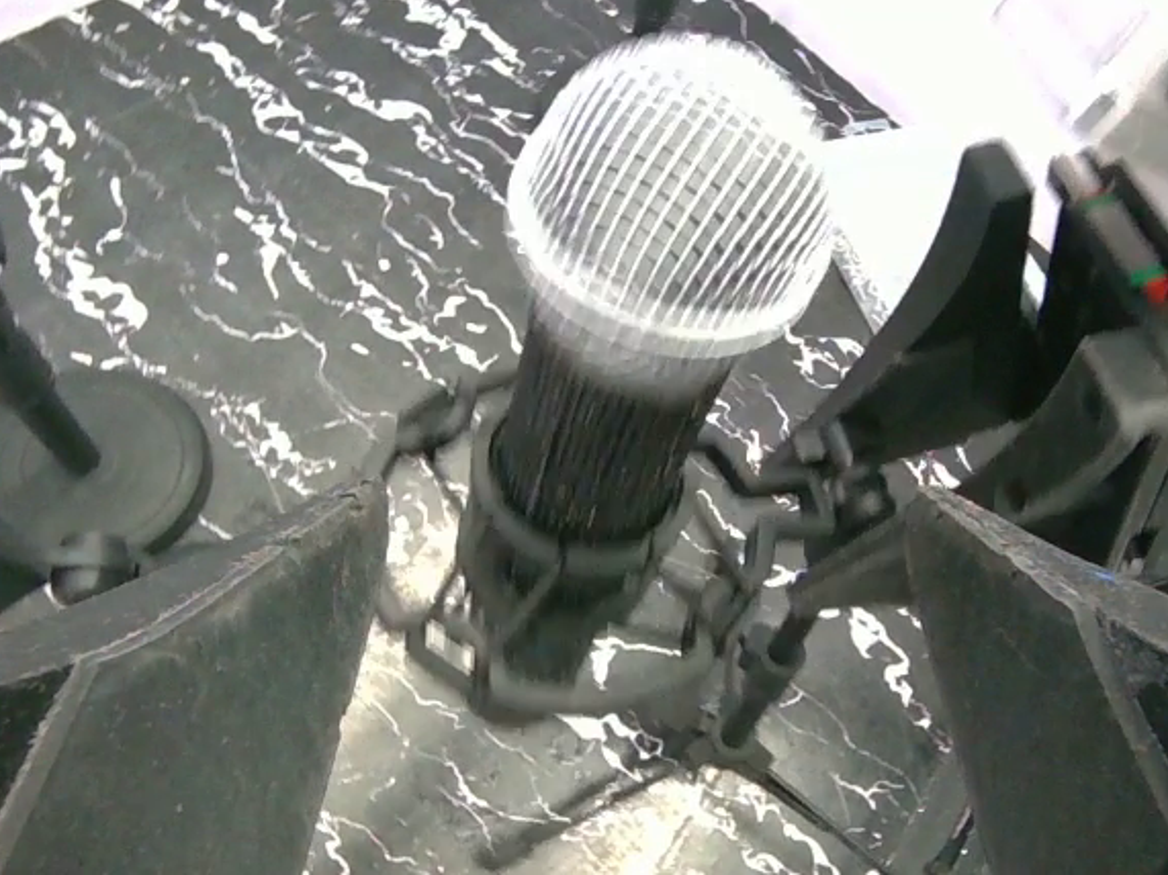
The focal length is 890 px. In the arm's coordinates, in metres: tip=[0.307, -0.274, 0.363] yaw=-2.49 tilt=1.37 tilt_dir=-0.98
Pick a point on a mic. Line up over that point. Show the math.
Mic: pixel (669, 225)
Going straight down, the gripper lands at: (589, 561)
Error right in the image ≈ -0.008 m, ignoring height (the point only appears right of the landing spot because of the viewpoint)
Error up in the image ≈ 0.025 m
Image right, in the arm's axes = (cos(yaw), sin(yaw)) = (cos(-2.49), sin(-2.49)) = (-0.795, -0.606)
Image up, in the arm's axes = (-sin(yaw), cos(yaw)) = (0.606, -0.795)
Move = error right × image right + error up × image up = -0.008 × (-0.795, -0.606) + 0.025 × (0.606, -0.795) = (0.022, -0.015) m
Target = tip + move = (0.307, -0.274) + (0.022, -0.015) = (0.329, -0.289) m
Length of the move = √(0.022² + (-0.015)²) = 0.027 m
Lined up to begin with (within 0.02 m)? 0.027 ≥ 0.02, so no
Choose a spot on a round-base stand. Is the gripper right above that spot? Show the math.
Round-base stand: pixel (133, 501)
Going straight down, the gripper lands at: (589, 561)
Error right in the image ≈ -0.162 m
Error up in the image ≈ 0.096 m
Image right, in the arm's axes = (cos(yaw), sin(yaw)) = (cos(-2.49), sin(-2.49)) = (-0.795, -0.606)
Image up, in the arm's axes = (-sin(yaw), cos(yaw)) = (0.606, -0.795)
Move = error right × image right + error up × image up = -0.162 × (-0.795, -0.606) + 0.096 × (0.606, -0.795) = (0.187, 0.022) m
Target = tip + move = (0.307, -0.274) + (0.187, 0.022) = (0.494, -0.252) m
Length of the move = √(0.187² + 0.022²) = 0.188 m
Lined up (within 0.02 m)? 0.188 ≥ 0.02, so no
